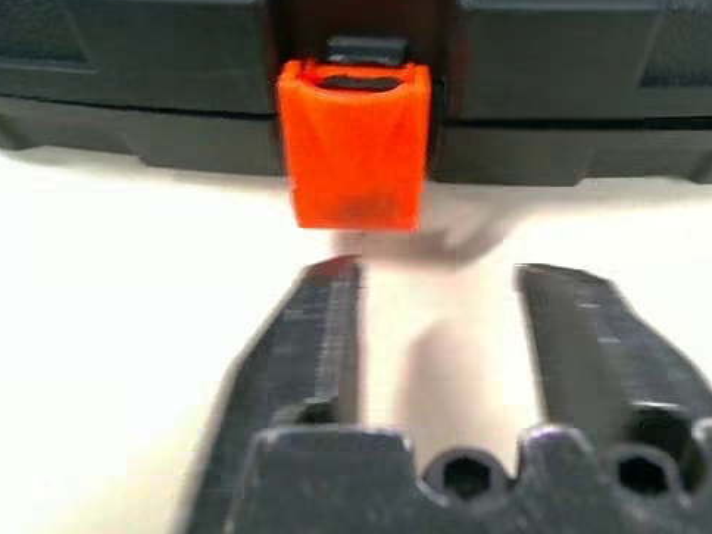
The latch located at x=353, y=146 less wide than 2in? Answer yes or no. Yes.
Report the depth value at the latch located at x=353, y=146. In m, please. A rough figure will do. Close to 0.11m.
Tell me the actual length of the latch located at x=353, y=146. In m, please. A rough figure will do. close to 0.04m
